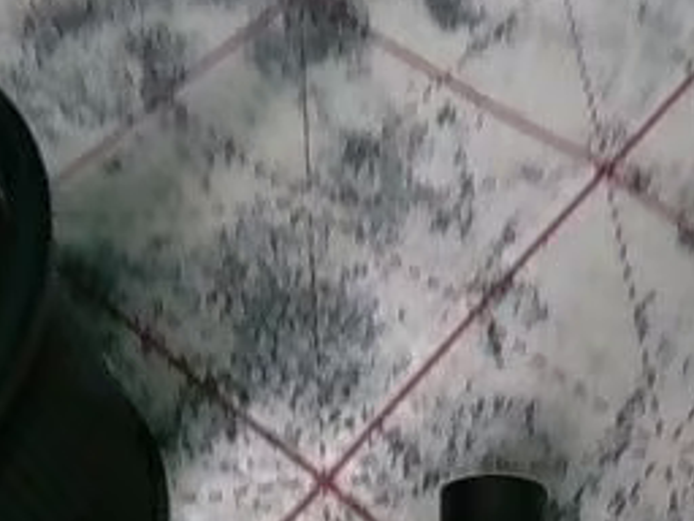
### Range to the spot at pixel column 546, row 261?
A. 0.238 m B. 0.337 m C. 0.168 m
A

### Tell me the distance between the spot at pixel column 17, row 316 and the spot at pixel column 212, row 335.
A. 0.026 m B. 0.052 m C. 0.218 m D. 0.107 m
D

### What's the camera's distance to the spot at pixel column 529, row 345?
A. 0.111 m B. 0.227 m
B

### Q: distance between the spot at pixel column 182, row 511 and the spot at pixel column 529, row 345?
A. 0.183 m B. 0.277 m C. 0.121 m D. 0.080 m
D

### Quick one: depth of the spot at pixel column 182, row 511?
A. 0.104 m B. 0.212 m C. 0.051 m
B

### Are the camera and the spot at pixel column 17, row 316 separated by more than 0.21 m?
A. No B. Yes
A

